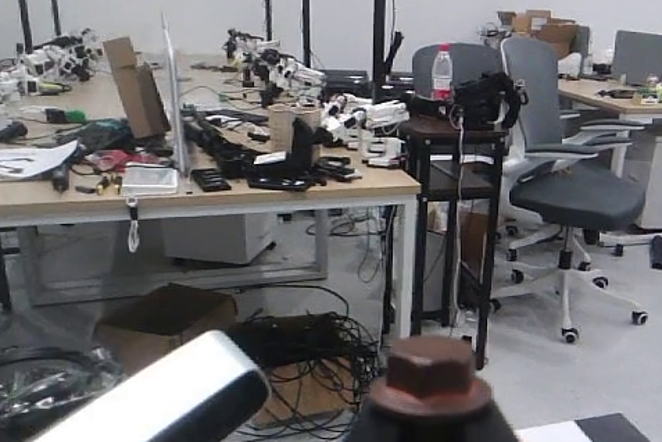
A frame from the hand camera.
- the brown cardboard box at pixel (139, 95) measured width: 0.11 m
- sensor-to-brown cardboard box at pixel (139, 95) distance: 1.93 m
